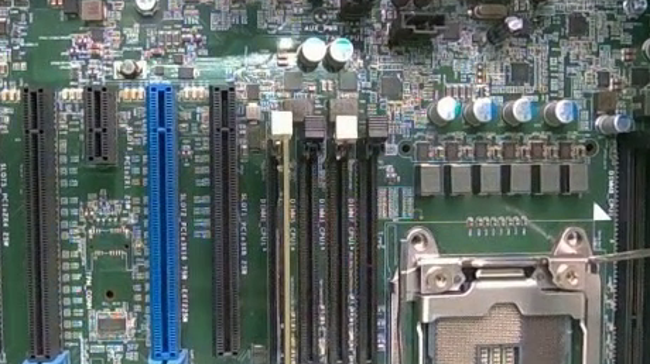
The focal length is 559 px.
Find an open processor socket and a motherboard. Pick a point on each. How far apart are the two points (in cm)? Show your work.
Open processor socket: pixel (497, 347), depth: about 19.4 cm
Motherboard: pixel (109, 242), depth: about 19.0 cm
Difference across the image: about 14.0 cm
Depth difference = 19.4 - 19.0 = 0.4 cm
Distance = sqrt(difference across the image^2 + depth difference^2) = sqrt(14.0^2 + 0.4^2) = 14.0 cm
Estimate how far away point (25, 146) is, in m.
0.183
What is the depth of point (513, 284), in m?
0.191
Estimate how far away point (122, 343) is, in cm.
19.1
